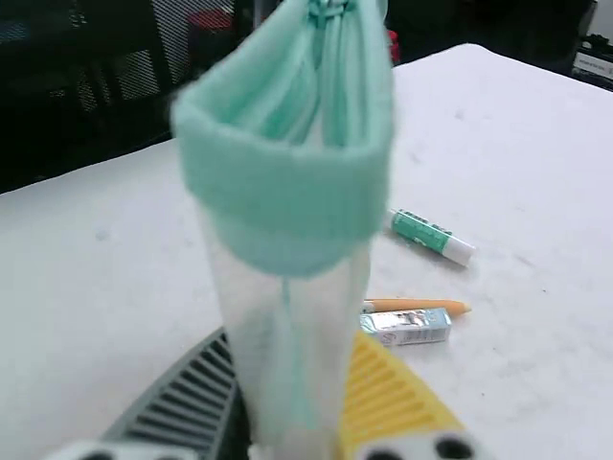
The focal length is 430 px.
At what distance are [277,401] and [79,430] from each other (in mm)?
195

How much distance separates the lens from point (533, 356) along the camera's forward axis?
27.6 cm

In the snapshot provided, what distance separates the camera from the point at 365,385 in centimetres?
13.0

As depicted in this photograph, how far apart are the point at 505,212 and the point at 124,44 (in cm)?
56.4

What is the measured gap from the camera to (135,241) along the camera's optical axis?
1.223 ft

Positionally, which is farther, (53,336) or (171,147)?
(171,147)

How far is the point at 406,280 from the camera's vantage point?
0.328 metres

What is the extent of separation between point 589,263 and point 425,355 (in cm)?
16.0

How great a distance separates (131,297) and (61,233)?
0.112 m

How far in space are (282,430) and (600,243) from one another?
0.336m

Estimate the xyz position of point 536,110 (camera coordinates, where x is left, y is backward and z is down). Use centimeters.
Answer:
(-27.4, -51.7, -14.2)

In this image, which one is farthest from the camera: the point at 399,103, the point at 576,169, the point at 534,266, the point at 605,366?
the point at 399,103

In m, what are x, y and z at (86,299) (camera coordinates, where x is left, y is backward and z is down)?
(0.166, -0.327, 0.052)

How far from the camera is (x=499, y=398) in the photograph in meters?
0.257

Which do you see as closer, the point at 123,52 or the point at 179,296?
the point at 179,296

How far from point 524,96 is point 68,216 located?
0.536 meters

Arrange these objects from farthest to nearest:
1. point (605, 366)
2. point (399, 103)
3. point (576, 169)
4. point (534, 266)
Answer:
point (399, 103) → point (576, 169) → point (534, 266) → point (605, 366)

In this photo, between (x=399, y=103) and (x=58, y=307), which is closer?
(x=58, y=307)

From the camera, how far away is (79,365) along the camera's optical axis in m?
0.286

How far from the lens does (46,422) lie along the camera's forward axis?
0.846ft

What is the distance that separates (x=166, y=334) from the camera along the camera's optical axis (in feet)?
0.988

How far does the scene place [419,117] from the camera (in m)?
0.517

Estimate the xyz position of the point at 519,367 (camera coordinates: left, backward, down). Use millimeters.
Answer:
(-133, -271, 86)
